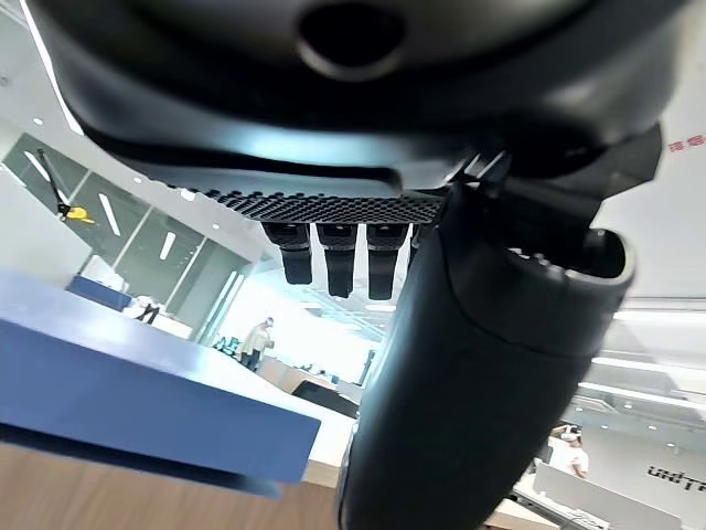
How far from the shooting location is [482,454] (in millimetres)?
67

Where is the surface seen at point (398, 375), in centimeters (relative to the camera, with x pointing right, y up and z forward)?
(0.6, -1.9, 6.6)

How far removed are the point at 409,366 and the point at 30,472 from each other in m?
0.228

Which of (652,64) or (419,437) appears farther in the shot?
(419,437)

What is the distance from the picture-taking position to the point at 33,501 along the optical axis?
171mm

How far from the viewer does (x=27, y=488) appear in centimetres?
16.9

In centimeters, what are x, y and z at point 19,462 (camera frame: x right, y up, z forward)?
(-18.1, -9.4, 16.7)

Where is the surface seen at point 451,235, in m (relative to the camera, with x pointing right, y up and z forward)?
(0.014, 0.008, 0.058)

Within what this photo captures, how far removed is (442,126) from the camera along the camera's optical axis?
50 millimetres

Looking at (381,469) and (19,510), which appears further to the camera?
(19,510)

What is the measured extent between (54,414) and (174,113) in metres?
0.124

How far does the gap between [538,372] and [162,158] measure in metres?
0.077

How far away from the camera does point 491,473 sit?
69 millimetres

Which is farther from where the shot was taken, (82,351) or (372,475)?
(82,351)

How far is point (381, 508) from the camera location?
77 millimetres

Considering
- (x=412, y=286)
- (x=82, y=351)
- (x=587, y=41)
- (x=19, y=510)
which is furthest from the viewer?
(x=19, y=510)

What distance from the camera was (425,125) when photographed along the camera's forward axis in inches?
1.97

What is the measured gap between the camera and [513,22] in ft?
0.138

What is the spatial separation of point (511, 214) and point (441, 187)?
0.053 ft

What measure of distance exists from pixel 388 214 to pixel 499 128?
0.043 m

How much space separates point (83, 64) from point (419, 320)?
0.064 metres

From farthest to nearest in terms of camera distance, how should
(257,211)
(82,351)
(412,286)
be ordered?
(82,351) → (257,211) → (412,286)

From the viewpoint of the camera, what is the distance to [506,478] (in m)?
0.070
